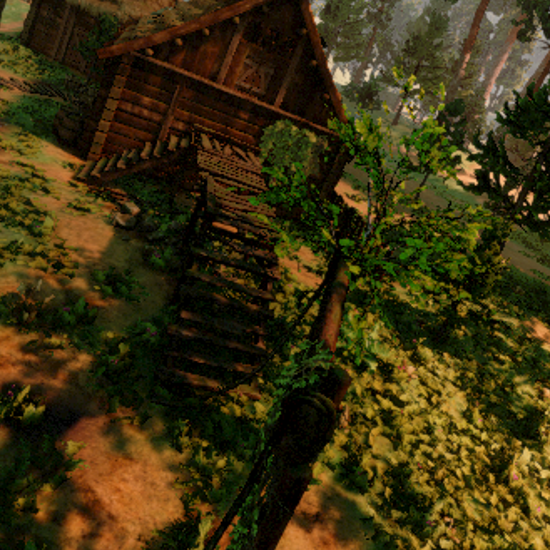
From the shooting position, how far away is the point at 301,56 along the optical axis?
17270 millimetres

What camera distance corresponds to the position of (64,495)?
7.19 meters

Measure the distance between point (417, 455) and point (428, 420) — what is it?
1263 millimetres

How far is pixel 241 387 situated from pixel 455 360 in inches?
250

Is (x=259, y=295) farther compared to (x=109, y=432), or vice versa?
(x=259, y=295)

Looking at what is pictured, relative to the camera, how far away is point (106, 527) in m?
6.99

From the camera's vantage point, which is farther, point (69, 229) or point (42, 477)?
point (69, 229)

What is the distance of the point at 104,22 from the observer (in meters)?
24.9

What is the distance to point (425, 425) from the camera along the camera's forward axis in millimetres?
10249

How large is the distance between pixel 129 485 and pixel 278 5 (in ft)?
47.5

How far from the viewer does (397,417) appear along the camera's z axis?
10.00 m

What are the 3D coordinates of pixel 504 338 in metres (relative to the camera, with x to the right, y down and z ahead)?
(6.55, 1.74, 14.96)

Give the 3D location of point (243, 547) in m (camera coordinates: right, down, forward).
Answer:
(-0.19, 1.91, 4.27)

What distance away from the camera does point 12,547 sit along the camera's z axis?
6476 mm

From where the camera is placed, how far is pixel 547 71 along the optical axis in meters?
37.0

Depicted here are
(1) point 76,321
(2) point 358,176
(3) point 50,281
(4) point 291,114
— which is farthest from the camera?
(2) point 358,176

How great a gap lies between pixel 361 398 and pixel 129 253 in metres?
5.76

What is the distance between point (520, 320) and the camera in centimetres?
1596

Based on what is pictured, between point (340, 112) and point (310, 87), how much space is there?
1365 millimetres

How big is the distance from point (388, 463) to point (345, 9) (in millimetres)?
51710

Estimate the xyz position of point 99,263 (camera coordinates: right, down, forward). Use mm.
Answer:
(-3473, -344, 11442)

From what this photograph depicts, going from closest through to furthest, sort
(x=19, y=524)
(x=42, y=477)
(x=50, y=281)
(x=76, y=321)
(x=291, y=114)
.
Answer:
1. (x=19, y=524)
2. (x=42, y=477)
3. (x=76, y=321)
4. (x=50, y=281)
5. (x=291, y=114)

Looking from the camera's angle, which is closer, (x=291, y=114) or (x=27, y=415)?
(x=27, y=415)
